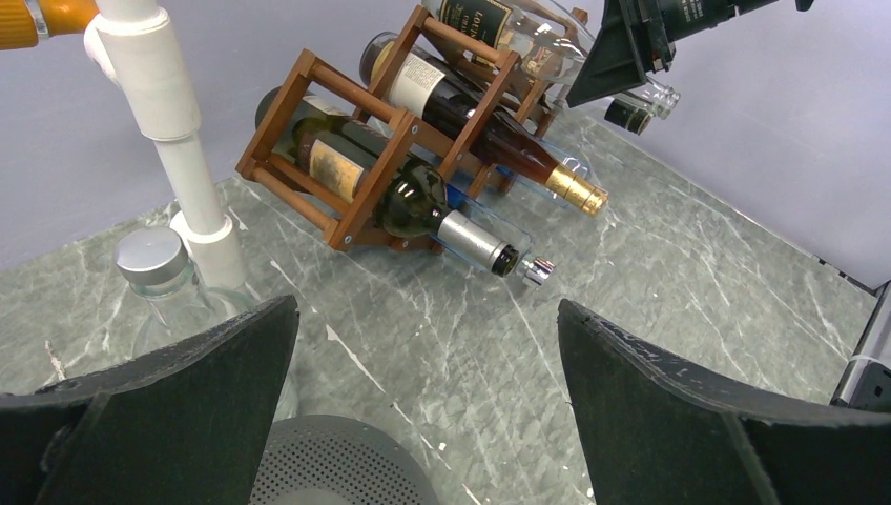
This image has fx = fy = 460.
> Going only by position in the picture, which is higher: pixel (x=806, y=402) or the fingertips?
the fingertips
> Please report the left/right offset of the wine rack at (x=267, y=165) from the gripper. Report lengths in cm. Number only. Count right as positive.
-15.7
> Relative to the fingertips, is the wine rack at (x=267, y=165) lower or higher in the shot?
higher
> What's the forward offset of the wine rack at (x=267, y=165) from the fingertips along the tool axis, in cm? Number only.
24.0
